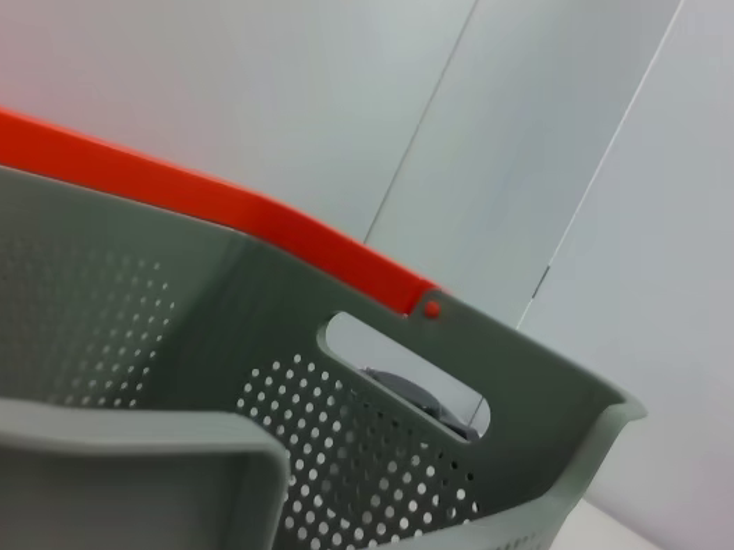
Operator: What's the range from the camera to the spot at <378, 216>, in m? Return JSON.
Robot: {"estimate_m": 0.668}
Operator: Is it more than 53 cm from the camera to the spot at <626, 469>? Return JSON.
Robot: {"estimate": true}
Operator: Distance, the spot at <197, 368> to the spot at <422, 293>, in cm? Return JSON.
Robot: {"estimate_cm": 14.1}
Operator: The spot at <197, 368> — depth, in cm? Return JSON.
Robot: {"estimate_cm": 49.1}
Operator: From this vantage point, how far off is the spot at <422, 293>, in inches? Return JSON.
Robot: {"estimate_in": 17.8}
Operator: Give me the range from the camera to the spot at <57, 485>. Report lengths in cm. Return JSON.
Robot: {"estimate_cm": 12.0}
